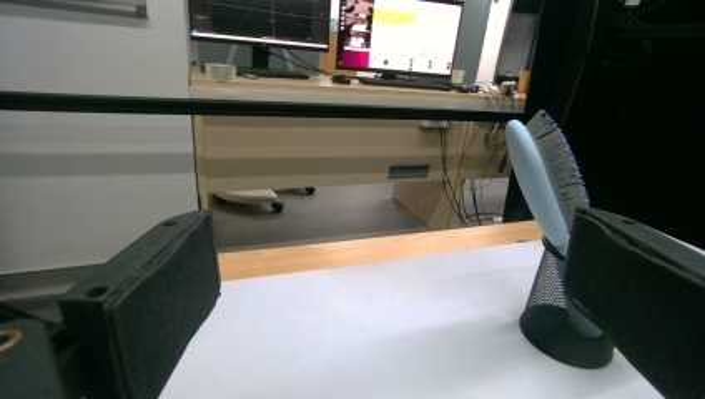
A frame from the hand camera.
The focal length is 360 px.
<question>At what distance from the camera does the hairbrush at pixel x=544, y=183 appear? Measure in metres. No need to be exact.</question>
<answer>It's roughly 0.28 m from the lens.</answer>
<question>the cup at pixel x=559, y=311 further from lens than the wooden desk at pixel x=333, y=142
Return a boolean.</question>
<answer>False</answer>
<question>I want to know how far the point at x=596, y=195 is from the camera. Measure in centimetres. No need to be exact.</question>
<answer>Its depth is about 156 cm.</answer>
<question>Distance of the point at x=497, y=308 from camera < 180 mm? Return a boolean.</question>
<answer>False</answer>
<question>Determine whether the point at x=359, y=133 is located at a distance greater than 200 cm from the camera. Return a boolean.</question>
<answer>False</answer>
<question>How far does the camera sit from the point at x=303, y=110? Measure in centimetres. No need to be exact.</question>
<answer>Roughly 108 cm.</answer>
